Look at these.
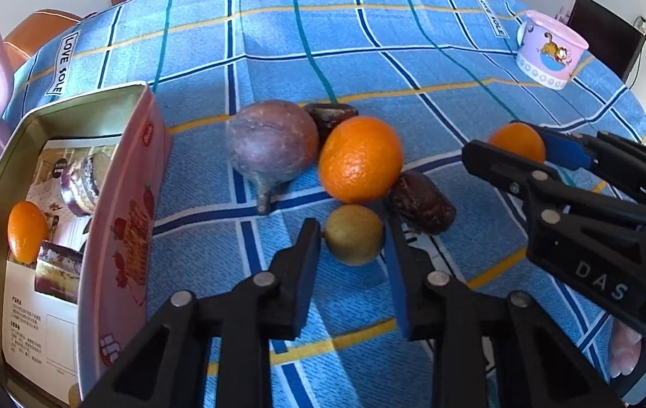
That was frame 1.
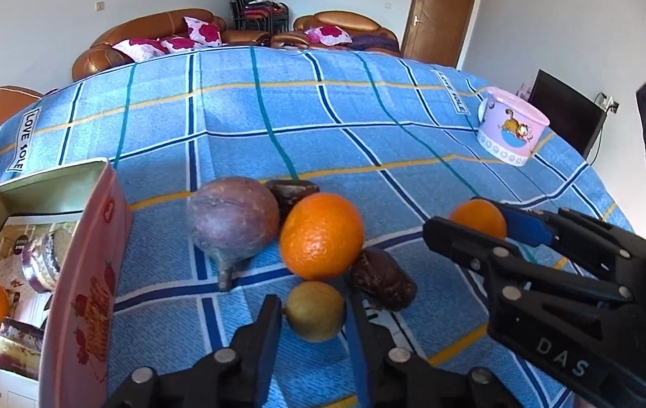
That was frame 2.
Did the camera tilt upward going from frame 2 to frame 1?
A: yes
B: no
B
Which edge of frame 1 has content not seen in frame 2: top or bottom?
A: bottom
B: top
A
